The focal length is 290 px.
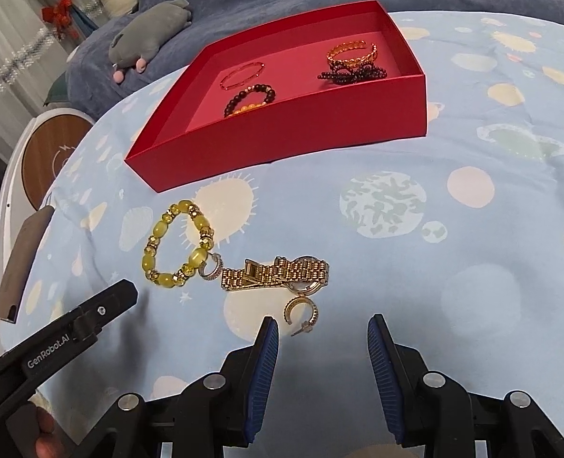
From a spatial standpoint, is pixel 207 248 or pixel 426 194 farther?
pixel 207 248

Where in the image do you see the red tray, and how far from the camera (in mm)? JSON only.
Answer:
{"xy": [302, 133], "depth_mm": 196}

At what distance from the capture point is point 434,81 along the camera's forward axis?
0.216m

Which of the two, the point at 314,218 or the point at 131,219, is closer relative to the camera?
the point at 314,218

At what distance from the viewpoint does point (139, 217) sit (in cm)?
25.7

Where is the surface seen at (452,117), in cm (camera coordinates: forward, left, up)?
(18.3, -12.4, 8.7)

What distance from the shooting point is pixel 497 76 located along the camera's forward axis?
0.194m

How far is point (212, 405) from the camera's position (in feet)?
0.221

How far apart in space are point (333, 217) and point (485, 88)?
0.187 meters

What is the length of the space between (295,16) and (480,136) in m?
0.285

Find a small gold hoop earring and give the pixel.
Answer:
[302,311]

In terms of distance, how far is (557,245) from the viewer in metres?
0.105

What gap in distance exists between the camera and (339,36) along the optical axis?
0.325 m

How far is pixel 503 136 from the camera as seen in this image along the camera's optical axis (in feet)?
0.515

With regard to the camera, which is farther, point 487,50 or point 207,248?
point 487,50

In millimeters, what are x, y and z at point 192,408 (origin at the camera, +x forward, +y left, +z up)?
(64, 25, -46)

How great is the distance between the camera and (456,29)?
0.270m

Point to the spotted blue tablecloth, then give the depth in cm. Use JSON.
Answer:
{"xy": [511, 242], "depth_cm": 12.0}

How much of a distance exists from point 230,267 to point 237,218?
37 mm

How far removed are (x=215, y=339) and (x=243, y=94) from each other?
0.258 meters

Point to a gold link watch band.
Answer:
(278, 273)
